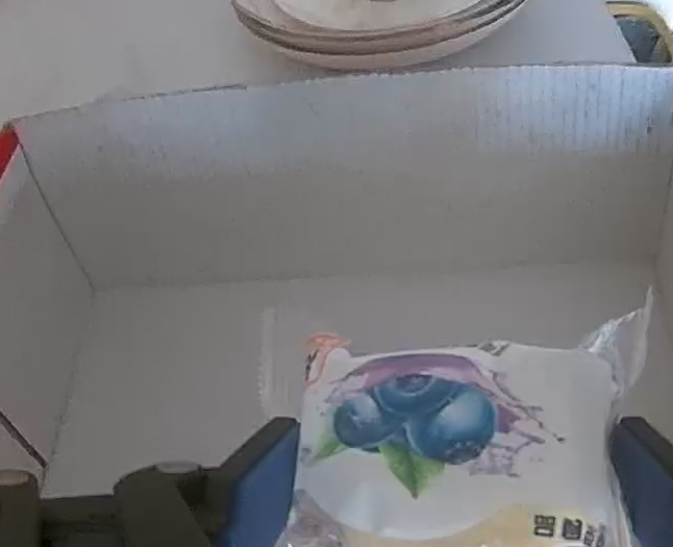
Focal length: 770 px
62 cm — is the spot at 360,100 closer than that to the camera? True or false?
True.
From this vantage point, how far off is the spot at 318,156? Report lengths in cm. Roughly is fine. Leave out the unit.
31
Could you tell me how far apart the spot at 546,480 and the spot at 353,415 really are? Report lengths in cm. Roughly is fine. Leave out the unit.
4
distance camera the spot at 546,480
Report lengths in cm. Roughly is fine. Leave out the unit.
12
Roughly how far is the spot at 360,100 from the spot at 525,167 in the actual scene? Report lengths in cm. Roughly is fine. Leave out the unit.
7
Camera-to-spot at 621,300 range? Report lengths in cm. Roughly is fine. Leave out the unit.
32
Please identify which of the spot at 353,415 and the spot at 525,167 is nearest the camera.
spot at 353,415
